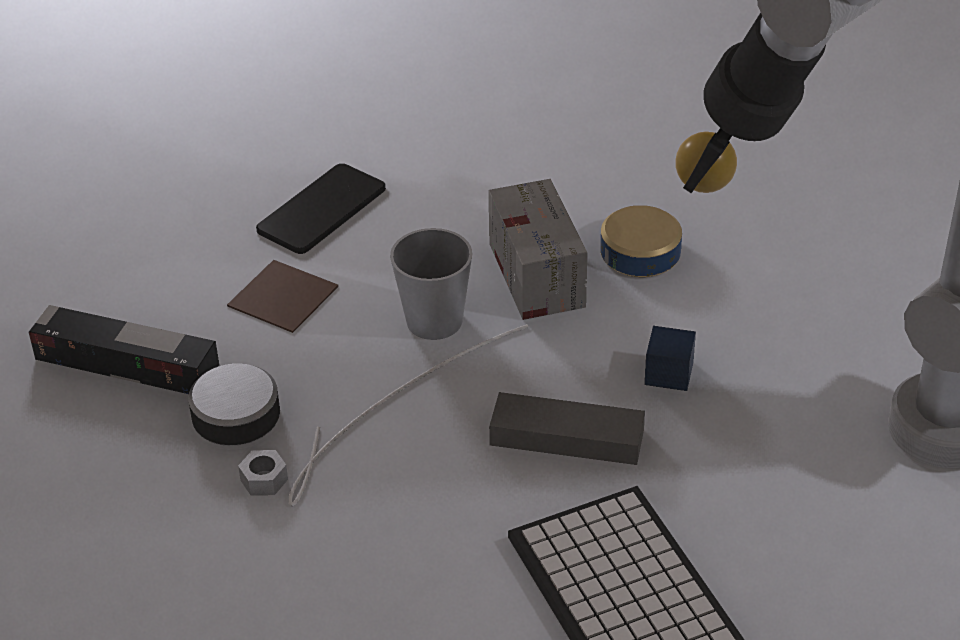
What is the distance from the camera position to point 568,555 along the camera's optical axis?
1599 millimetres

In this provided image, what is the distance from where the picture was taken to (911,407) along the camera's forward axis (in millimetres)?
1702

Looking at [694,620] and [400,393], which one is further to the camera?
[400,393]

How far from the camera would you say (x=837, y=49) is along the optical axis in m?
2.210

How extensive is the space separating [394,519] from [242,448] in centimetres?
17.4

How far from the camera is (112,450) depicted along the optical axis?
5.673ft

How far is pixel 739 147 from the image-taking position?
206.7 centimetres

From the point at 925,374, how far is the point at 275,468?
0.603 m

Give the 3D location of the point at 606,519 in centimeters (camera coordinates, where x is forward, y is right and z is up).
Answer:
(163.3, 11.3, -17.9)

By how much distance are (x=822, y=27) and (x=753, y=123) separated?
6.46 inches

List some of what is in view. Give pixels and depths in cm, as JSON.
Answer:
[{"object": "block", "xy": [567, 428], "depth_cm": 170.2}]

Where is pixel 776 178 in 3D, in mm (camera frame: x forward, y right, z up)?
(2023, 329, 157)

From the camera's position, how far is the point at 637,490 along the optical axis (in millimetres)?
1659

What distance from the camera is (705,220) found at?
6.463 feet

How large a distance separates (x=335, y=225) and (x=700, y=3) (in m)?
0.620

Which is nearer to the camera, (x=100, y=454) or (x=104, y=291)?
(x=100, y=454)

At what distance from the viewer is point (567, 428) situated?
1702mm
